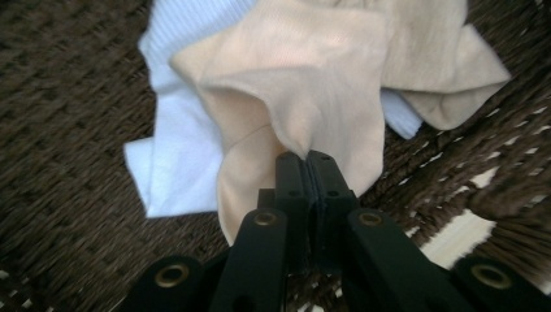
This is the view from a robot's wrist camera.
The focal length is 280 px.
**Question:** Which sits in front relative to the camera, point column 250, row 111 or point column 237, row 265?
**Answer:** point column 237, row 265

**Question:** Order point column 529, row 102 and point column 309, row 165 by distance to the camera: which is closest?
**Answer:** point column 309, row 165

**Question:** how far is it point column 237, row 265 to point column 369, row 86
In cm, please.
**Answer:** 12.8

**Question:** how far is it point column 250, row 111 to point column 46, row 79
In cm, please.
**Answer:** 13.2

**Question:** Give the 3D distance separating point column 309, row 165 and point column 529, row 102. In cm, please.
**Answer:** 16.5

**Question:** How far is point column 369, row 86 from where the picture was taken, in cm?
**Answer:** 15.3

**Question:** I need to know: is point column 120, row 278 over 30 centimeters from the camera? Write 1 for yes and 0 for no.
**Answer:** 0

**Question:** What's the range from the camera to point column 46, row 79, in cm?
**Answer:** 16.4

